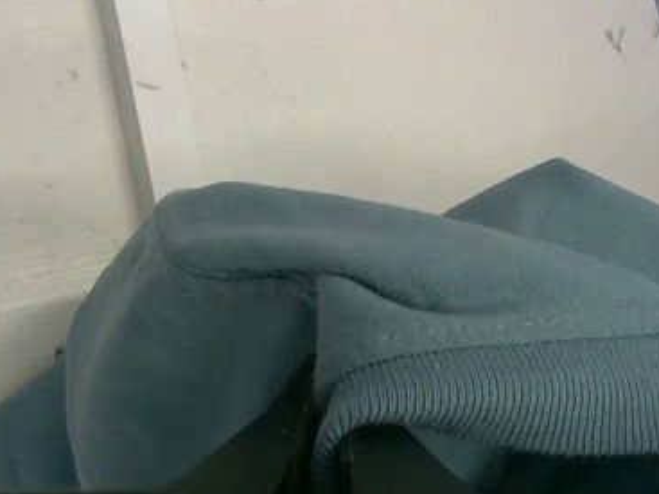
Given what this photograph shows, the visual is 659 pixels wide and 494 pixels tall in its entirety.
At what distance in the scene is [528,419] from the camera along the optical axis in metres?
0.102

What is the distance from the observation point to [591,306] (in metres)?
0.115

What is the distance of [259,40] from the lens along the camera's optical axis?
1.374 ft

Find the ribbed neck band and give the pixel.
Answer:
(570, 381)

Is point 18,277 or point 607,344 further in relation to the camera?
point 18,277

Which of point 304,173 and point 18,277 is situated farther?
point 304,173

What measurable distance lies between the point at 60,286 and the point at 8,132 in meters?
0.075

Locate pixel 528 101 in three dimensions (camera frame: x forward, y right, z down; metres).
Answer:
(0.546, 0.156, -0.113)

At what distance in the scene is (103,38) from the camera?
0.366m

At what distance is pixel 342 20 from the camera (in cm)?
45.9

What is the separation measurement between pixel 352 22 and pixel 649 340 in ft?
1.278

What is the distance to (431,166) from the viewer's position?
0.472 m

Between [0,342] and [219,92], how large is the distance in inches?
6.90

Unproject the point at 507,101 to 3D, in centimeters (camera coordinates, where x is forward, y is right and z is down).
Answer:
(53.1, 13.5, -11.0)

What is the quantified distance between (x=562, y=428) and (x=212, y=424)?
0.081 m

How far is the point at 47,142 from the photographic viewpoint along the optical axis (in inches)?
13.31

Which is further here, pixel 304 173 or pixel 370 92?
pixel 370 92

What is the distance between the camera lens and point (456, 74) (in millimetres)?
507
